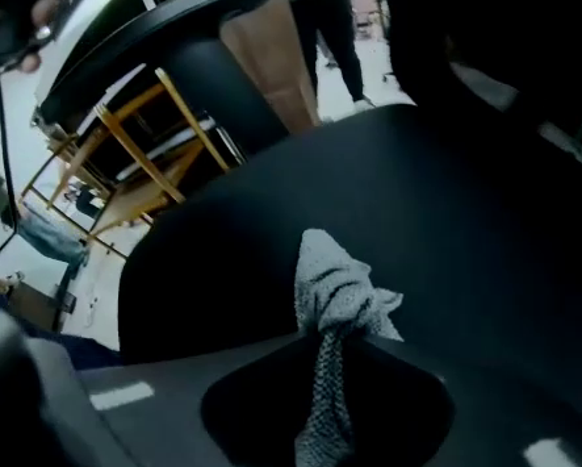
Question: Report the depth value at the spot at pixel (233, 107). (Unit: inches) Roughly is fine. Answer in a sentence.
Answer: The distance between the lens and the spot at pixel (233, 107) is 8 inches.

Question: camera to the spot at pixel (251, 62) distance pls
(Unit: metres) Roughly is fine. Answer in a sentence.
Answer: From where the picture was taken, the spot at pixel (251, 62) is about 0.50 metres away.

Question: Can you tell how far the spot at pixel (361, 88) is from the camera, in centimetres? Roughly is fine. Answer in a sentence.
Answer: The spot at pixel (361, 88) lies at roughly 107 centimetres from the camera.

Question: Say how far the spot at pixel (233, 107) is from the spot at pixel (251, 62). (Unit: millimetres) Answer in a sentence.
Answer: The spot at pixel (233, 107) and the spot at pixel (251, 62) sit about 480 millimetres from each other.

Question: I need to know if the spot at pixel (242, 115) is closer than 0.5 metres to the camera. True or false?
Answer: True

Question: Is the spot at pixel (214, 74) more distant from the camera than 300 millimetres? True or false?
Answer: False

